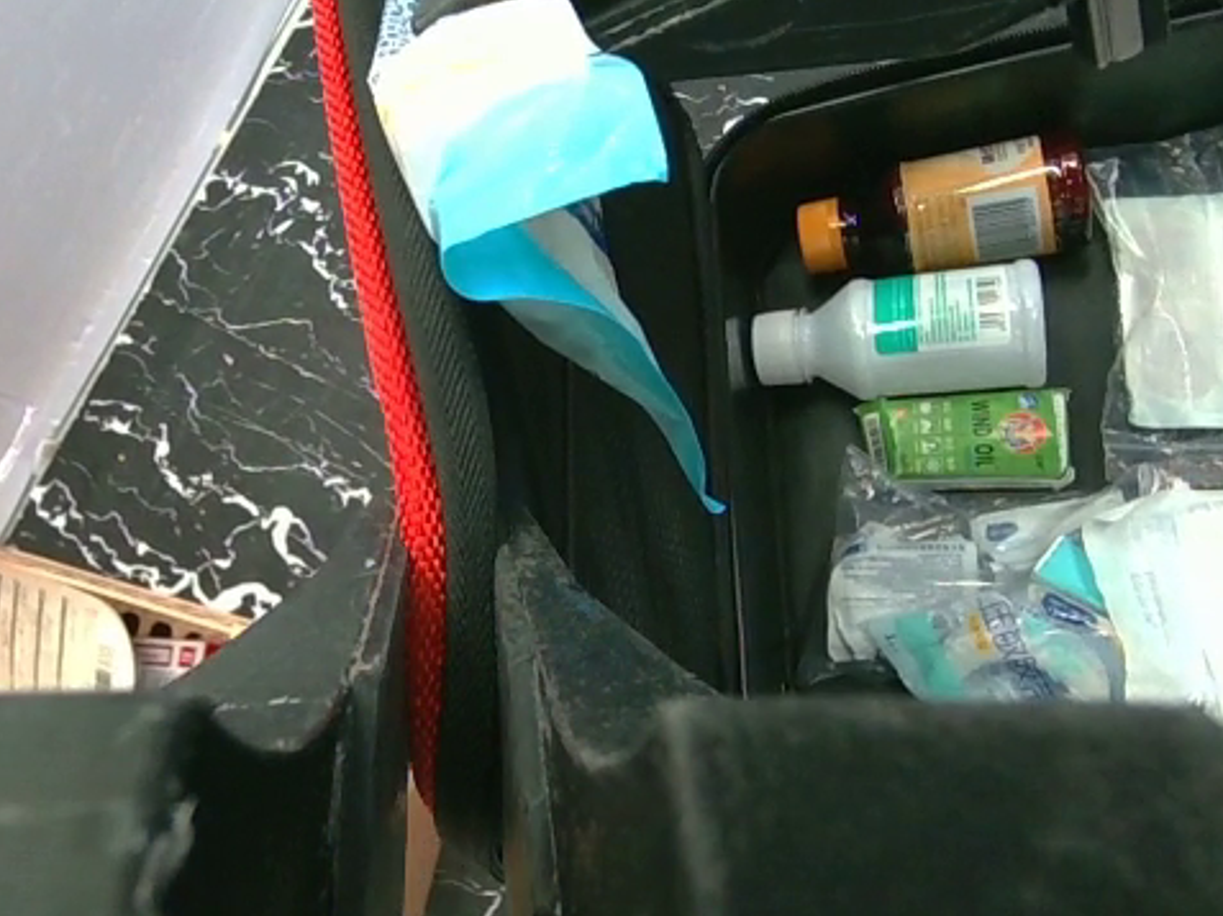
Is the small green box's width under 0.6 in? (Y/N) Answer: N.
